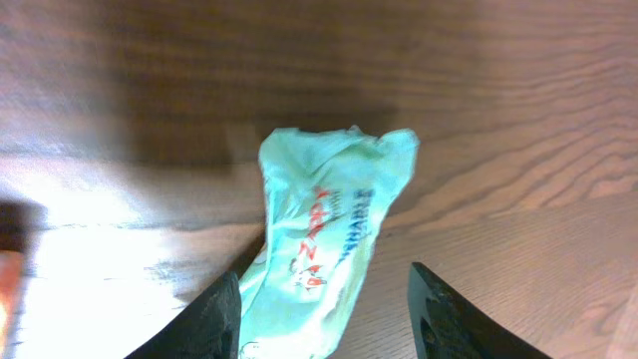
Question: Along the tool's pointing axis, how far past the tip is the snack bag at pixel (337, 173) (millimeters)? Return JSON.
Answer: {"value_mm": 45}

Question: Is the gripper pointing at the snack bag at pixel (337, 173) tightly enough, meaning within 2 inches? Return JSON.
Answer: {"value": true}

